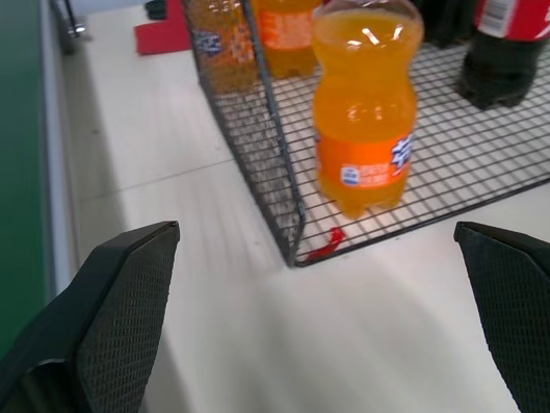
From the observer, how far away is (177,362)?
0.216 meters

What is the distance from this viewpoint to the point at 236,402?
20.0 centimetres

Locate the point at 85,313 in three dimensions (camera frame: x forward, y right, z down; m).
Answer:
(0.062, -0.028, 0.016)

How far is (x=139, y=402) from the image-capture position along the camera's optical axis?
0.248 ft

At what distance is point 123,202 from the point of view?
30.4 centimetres

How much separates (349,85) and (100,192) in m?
0.205

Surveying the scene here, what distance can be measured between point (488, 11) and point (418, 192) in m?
0.152

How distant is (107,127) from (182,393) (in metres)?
0.258

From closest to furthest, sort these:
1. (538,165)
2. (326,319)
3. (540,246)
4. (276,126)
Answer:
(540,246), (276,126), (326,319), (538,165)

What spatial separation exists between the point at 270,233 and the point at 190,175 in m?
0.090

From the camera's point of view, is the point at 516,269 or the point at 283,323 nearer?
the point at 516,269

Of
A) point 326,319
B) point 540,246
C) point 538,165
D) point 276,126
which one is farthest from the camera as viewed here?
point 538,165

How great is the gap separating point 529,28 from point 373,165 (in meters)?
0.180

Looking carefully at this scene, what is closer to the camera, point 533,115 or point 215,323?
point 215,323

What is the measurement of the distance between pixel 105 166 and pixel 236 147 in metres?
0.108

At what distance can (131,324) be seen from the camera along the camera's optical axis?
0.242 feet

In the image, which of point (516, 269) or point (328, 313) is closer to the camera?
point (516, 269)

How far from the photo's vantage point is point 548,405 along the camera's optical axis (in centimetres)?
6.9

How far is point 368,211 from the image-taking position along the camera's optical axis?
280 millimetres

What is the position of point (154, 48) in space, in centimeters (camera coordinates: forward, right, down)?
(47.0, -13.9, -18.3)

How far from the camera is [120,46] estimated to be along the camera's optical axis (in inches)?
19.14

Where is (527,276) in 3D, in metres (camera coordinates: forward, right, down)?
(0.074, 0.046, 0.013)

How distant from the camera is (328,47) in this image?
7.96 inches
